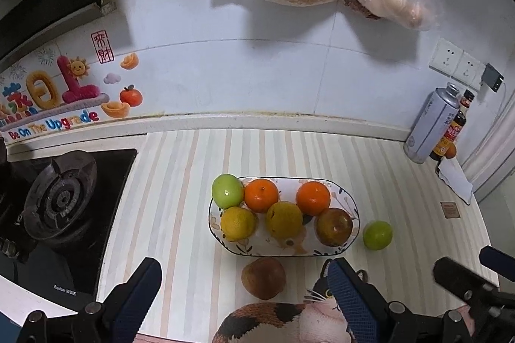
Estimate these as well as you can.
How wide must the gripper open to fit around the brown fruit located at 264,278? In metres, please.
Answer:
about 0.065 metres
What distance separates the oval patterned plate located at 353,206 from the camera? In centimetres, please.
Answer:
about 41.2 centimetres
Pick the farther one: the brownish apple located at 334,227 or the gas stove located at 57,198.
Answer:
the gas stove
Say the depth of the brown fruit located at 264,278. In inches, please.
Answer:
about 12.4 inches
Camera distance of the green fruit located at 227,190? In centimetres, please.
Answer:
about 38.9 centimetres
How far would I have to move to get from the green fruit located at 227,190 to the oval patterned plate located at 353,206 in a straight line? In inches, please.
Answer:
about 9.6 inches
